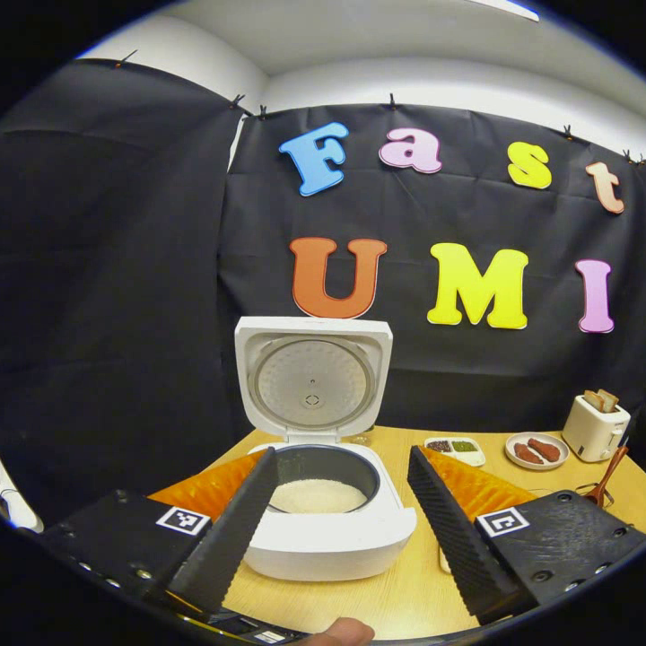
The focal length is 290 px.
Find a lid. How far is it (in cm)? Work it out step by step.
Position in the image: (312, 381)
Edges: (239, 377), (386, 380)
Size in the image = √((386 − 239)² + (380 − 377)²) = 147 px
Physical size ≈ 22.1 cm
Distance from the camera = focal length × physical size ÷ size in the image = 290 × 22.1 ÷ 147 = 43.6 cm
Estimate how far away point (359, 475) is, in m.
0.397
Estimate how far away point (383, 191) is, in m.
0.812
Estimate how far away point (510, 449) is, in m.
0.595
